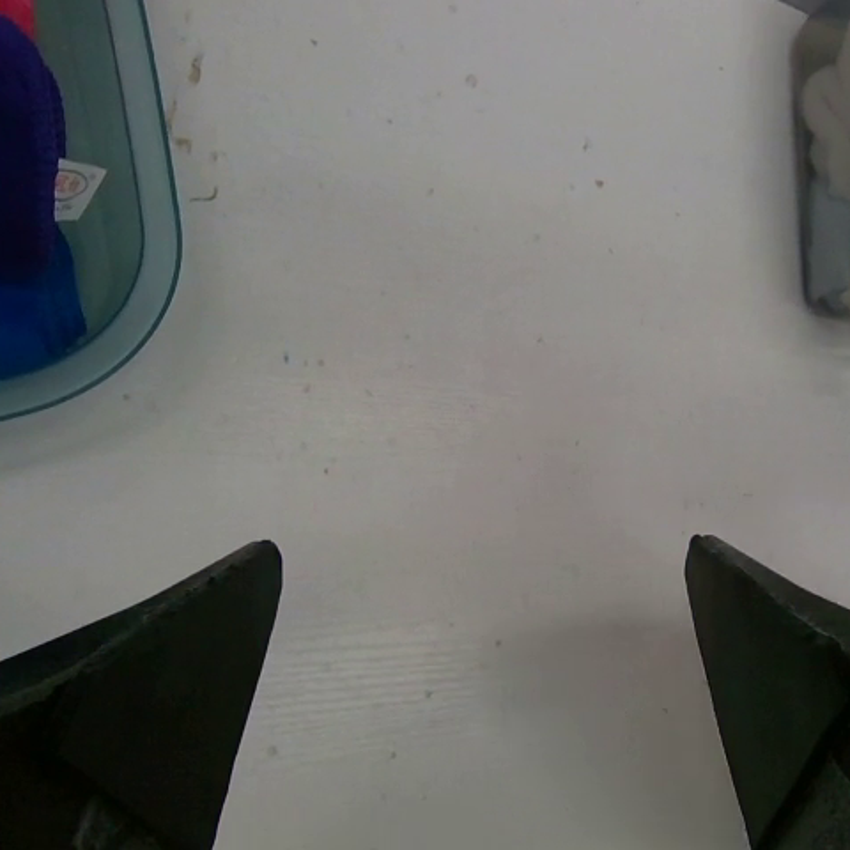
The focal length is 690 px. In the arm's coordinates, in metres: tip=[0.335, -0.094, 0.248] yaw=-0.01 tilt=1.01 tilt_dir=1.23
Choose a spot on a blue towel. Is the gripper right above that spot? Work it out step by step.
Blue towel: at (9, 328)
Spot straight below the gripper: (286, 513)
Error right in the image ≈ -0.115 m
Error up in the image ≈ 0.071 m
Image right, in the arm's axes = (cos(yaw), sin(yaw)) = (cos(-0.01), sin(-0.01)) = (1.000, -0.010)
Image up, in the arm's axes = (-sin(yaw), cos(yaw)) = (0.010, 1.000)
Move = error right × image right + error up × image up = -0.115 × (1.000, -0.010) + 0.071 × (0.010, 1.000) = (-0.114, 0.072) m
Target = tip + move = (0.335, -0.094) + (-0.114, 0.072) = (0.221, -0.022) m
Length of the move = √((-0.114)² + 0.072²) = 0.135 m
Lined up (within 0.02 m)? 0.135 ≥ 0.02, so no
